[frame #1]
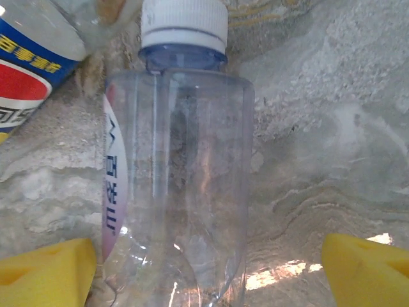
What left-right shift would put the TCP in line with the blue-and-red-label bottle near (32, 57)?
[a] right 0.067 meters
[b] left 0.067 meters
b
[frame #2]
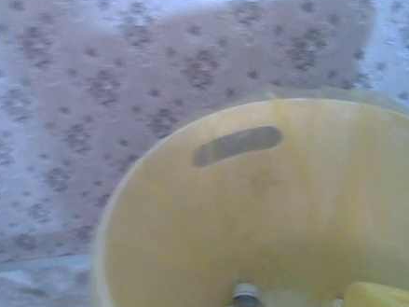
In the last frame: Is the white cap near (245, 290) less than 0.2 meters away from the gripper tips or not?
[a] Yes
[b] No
b
